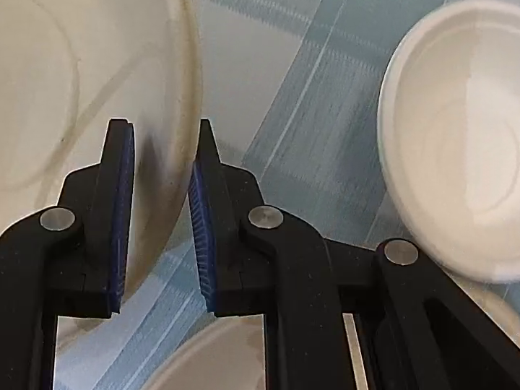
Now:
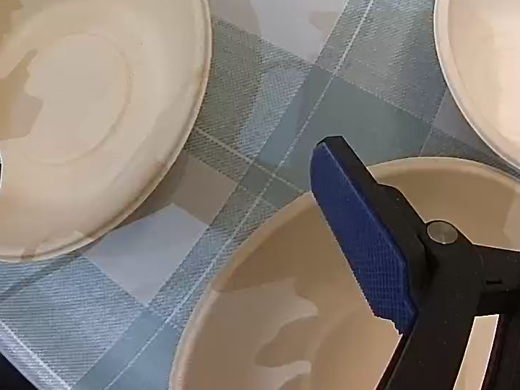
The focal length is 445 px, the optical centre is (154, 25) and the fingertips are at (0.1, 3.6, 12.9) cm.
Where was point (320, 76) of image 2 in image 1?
[253, 166]
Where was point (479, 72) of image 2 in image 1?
[431, 156]
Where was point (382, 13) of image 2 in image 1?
[324, 88]
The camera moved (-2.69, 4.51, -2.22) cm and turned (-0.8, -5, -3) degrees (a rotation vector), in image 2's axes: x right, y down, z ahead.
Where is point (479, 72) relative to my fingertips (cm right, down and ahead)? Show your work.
Match in image 1: (431, 156)
Lens distortion: too large to triangulate
Estimated depth ≈ 20.3 cm
Right of the camera ≈ 18.5 cm
Down from the camera ≈ 2.7 cm
Offset = (right, down, depth) - fingertips = (18.5, 2.7, 20.3) - (0.1, 3.6, 12.9) = (18.4, -0.9, 7.4) cm
Would the fingertips close on that exact spot? no
